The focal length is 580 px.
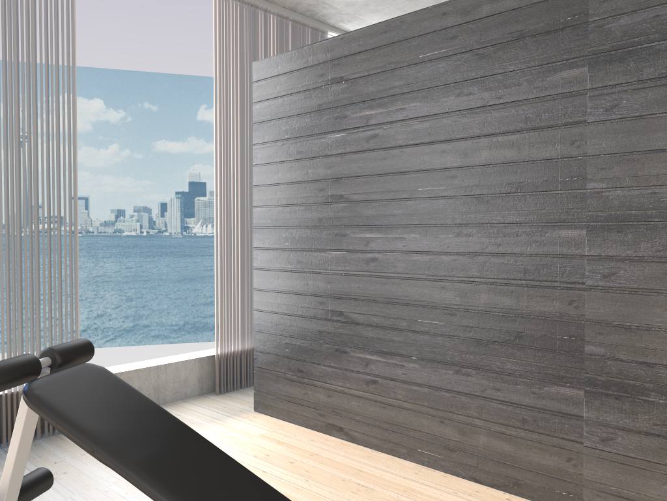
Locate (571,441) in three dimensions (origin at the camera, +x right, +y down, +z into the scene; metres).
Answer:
(0.93, 0.75, 2.26)

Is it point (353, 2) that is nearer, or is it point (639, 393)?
point (639, 393)

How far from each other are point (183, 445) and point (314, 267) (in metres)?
1.61

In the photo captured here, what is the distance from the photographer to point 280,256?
339 centimetres

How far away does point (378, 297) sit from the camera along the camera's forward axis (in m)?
2.90

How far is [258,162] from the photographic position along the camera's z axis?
3501 mm

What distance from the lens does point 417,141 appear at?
2.72m

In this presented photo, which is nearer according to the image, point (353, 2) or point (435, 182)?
point (435, 182)

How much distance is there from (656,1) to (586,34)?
24cm

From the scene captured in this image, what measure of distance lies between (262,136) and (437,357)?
66.5 inches

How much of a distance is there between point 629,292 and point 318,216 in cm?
161

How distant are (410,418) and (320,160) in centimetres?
142

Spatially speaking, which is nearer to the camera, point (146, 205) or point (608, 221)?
point (608, 221)

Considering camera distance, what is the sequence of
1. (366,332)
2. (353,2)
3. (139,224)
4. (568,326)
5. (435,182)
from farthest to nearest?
(139,224)
(353,2)
(366,332)
(435,182)
(568,326)

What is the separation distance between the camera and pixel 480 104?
8.19 ft

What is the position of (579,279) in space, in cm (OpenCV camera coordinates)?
(95, 11, 223)

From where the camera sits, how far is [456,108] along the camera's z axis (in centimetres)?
257

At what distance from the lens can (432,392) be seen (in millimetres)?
2691

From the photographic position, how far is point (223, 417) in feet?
11.3

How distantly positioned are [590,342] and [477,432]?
66 centimetres

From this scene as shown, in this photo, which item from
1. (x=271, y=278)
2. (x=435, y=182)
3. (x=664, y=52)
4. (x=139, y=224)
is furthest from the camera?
(x=139, y=224)

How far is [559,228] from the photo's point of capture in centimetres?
227

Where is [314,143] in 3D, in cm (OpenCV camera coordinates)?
(-11, -59, 318)
